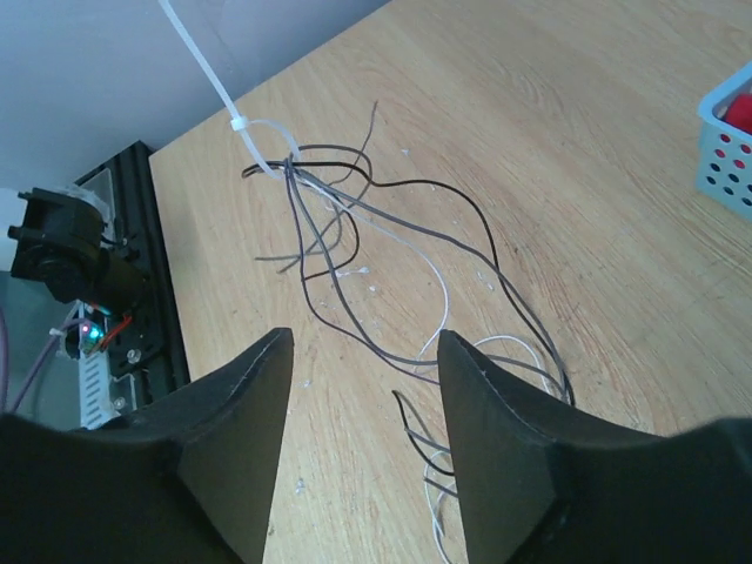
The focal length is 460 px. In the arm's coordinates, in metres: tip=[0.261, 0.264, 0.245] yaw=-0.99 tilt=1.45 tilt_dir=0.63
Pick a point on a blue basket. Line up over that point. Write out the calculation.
Blue basket: at (724, 170)
Where the gripper would land: (488, 471)
Gap right in the image ≈ 0.204 m
Gap up in the image ≈ 0.185 m
Image right, in the arm's axes = (cos(yaw), sin(yaw)) = (cos(-0.99), sin(-0.99)) = (0.549, -0.836)
Image up, in the arm's axes = (-sin(yaw), cos(yaw)) = (0.836, 0.549)
Move = gap right × image right + gap up × image up = 0.204 × (0.549, -0.836) + 0.185 × (0.836, 0.549) = (0.267, -0.069) m
New position = tip + move = (0.261, 0.264) + (0.267, -0.069) = (0.528, 0.195) m
Length of the move = √(0.267² + (-0.069)²) = 0.276 m
Lined up to begin with (within 0.02 m)? 0.276 ≥ 0.02, so no
